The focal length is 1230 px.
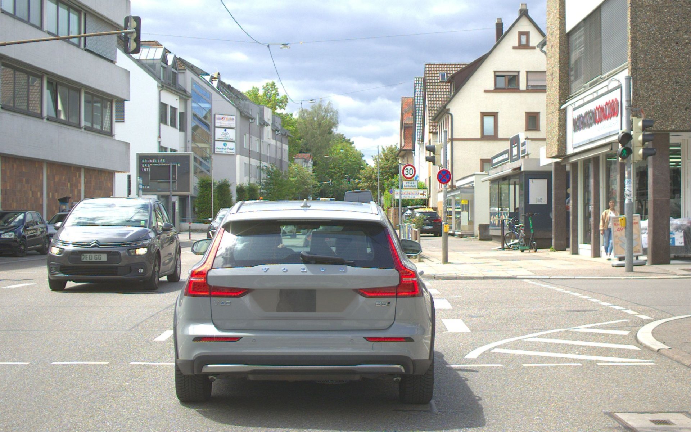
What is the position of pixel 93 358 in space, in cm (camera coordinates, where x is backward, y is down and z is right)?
(-1165, 138, -236)

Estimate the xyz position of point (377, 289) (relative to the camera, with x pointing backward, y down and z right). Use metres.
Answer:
(-7.88, 0.50, 0.22)

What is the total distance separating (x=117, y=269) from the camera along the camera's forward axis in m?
20.7

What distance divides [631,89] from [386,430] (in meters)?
21.8

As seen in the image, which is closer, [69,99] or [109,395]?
[109,395]

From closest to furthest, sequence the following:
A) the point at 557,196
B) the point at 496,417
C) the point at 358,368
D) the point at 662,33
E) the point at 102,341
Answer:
the point at 358,368 < the point at 496,417 < the point at 102,341 < the point at 662,33 < the point at 557,196

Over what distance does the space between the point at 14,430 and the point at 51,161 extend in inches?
1753

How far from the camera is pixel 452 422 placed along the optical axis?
8.42 m

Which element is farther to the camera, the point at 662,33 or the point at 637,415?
the point at 662,33

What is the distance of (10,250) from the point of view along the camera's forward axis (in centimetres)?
3772

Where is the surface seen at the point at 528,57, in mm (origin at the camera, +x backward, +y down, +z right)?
(-75597, -9361, 11371)

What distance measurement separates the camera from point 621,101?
1155 inches

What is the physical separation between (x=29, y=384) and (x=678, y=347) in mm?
6264

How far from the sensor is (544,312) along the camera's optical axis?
53.0 ft

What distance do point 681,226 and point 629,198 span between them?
142 inches

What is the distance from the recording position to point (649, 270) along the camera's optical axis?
2529 cm

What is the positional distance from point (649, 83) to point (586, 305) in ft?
33.6

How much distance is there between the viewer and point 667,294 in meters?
19.0

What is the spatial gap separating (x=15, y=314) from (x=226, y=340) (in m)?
9.20

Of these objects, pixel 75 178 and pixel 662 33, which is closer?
pixel 662 33

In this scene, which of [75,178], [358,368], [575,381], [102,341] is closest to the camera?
[358,368]

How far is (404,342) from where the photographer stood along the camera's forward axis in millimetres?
7884

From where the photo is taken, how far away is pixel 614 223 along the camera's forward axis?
1223 inches
